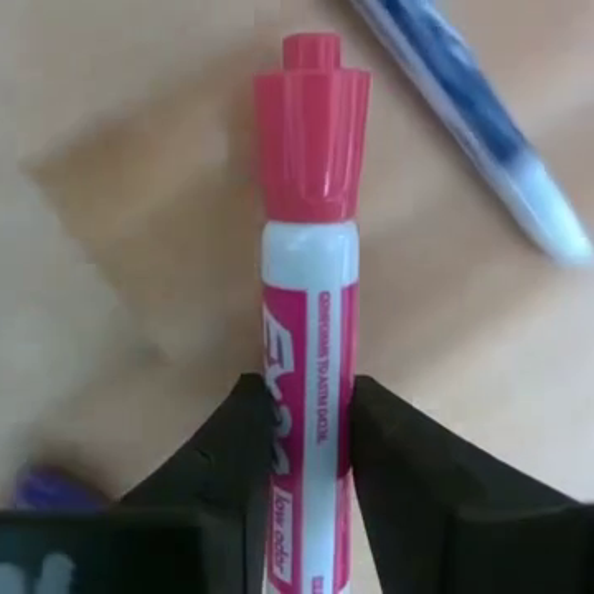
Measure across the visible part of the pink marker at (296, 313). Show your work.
True span ≈ 1.5 cm
Edges: (263, 313), (355, 313)
Span in pixels = 355 − 263 = 92 px
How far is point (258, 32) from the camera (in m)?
0.091
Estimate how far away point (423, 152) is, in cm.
10.7
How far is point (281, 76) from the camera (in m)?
0.080
